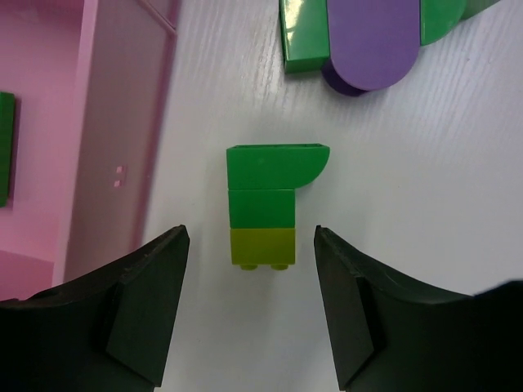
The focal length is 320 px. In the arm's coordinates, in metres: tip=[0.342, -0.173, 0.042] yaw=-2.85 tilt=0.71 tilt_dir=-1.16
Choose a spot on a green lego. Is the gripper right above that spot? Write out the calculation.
Green lego: pixel (304, 20)
Spot straight below the gripper: (251, 232)
Error right in the image ≈ 0.024 m
Error up in the image ≈ 0.094 m
Image right, in the arm's axes = (cos(yaw), sin(yaw)) = (cos(-2.85), sin(-2.85)) = (-0.958, -0.287)
Image up, in the arm's axes = (-sin(yaw), cos(yaw)) = (0.287, -0.958)
Move = error right * image right + error up * image up = 0.024 * (-0.958, -0.287) + 0.094 * (0.287, -0.958) = (0.004, -0.097) m
New position = tip + move = (0.342, -0.173) + (0.004, -0.097) = (0.346, -0.270) m
Length of the move = sqrt(0.004^2 + (-0.097)^2) = 0.097 m
Lined up (within 0.02 m)? 0.097 >= 0.02, so no
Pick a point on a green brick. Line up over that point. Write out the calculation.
Green brick: pixel (6, 98)
Spot straight below the gripper: (251, 232)
Error right in the image ≈ -0.130 m
Error up in the image ≈ 0.066 m
Image right, in the arm's axes = (cos(yaw), sin(yaw)) = (cos(-2.85), sin(-2.85)) = (-0.958, -0.287)
Image up, in the arm's axes = (-sin(yaw), cos(yaw)) = (0.287, -0.958)
Move = error right * image right + error up * image up = -0.130 * (-0.958, -0.287) + 0.066 * (0.287, -0.958) = (0.143, -0.026) m
New position = tip + move = (0.342, -0.173) + (0.143, -0.026) = (0.485, -0.199) m
Length of the move = sqrt(0.143^2 + (-0.026)^2) = 0.145 m
Lined up before moving (within 0.02 m)? 0.145 >= 0.02, so no
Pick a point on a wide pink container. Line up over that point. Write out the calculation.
Wide pink container: pixel (86, 64)
Spot straight below the gripper: (251, 232)
Error right in the image ≈ -0.045 m
Error up in the image ≈ 0.067 m
Image right, in the arm's axes = (cos(yaw), sin(yaw)) = (cos(-2.85), sin(-2.85)) = (-0.958, -0.287)
Image up, in the arm's axes = (-sin(yaw), cos(yaw)) = (0.287, -0.958)
Move = error right * image right + error up * image up = -0.045 * (-0.958, -0.287) + 0.067 * (0.287, -0.958) = (0.062, -0.051) m
New position = tip + move = (0.342, -0.173) + (0.062, -0.051) = (0.404, -0.224) m
Length of the move = sqrt(0.062^2 + (-0.051)^2) = 0.080 m
Lined up before moving (within 0.02 m)? 0.080 >= 0.02, so no
